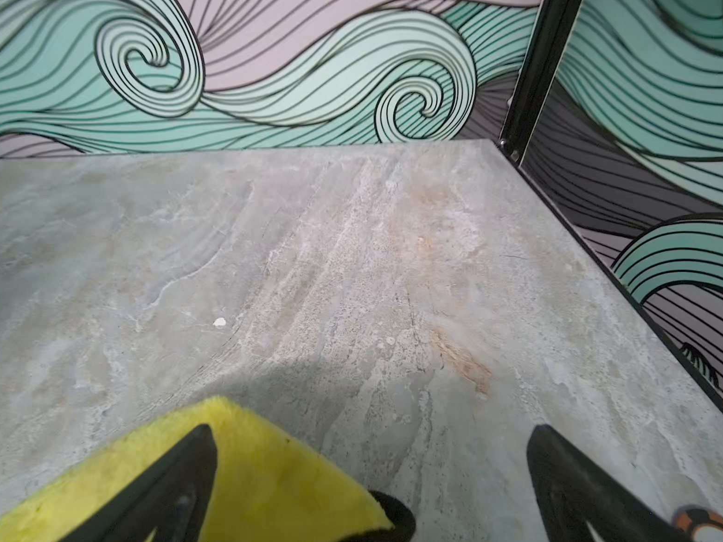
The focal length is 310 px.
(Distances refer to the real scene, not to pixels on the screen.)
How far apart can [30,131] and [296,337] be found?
0.474 m

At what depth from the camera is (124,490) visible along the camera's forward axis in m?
0.067

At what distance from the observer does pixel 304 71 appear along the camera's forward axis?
403 mm

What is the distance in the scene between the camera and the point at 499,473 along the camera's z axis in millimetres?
167

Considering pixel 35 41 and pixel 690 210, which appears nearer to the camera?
pixel 690 210

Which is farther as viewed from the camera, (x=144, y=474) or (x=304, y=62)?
(x=304, y=62)

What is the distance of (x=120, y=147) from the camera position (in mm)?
386

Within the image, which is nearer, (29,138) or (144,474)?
(144,474)

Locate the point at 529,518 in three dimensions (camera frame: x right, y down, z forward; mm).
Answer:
(83, 114, 155)

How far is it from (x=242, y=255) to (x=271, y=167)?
14.4 cm

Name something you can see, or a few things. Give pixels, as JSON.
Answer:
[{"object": "cloth", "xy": [280, 476]}]

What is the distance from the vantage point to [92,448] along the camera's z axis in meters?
0.169

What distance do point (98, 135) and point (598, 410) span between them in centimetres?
59.9

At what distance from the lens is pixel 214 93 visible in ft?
1.335

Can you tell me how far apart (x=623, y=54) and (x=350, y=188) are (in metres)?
0.284

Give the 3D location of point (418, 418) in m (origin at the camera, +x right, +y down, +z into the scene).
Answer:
(0.034, 0.081, 0.185)

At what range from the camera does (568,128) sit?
1.155 ft

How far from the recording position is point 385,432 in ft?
0.587
